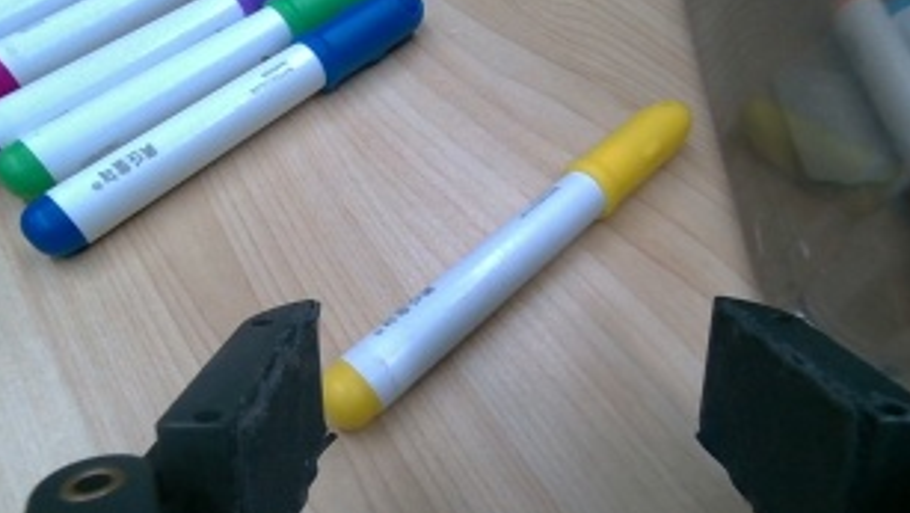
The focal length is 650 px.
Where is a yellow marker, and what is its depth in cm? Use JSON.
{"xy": [395, 354], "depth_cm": 14.4}
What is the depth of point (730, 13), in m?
0.238
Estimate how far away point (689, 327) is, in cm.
16.8
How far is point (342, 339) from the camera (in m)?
0.158
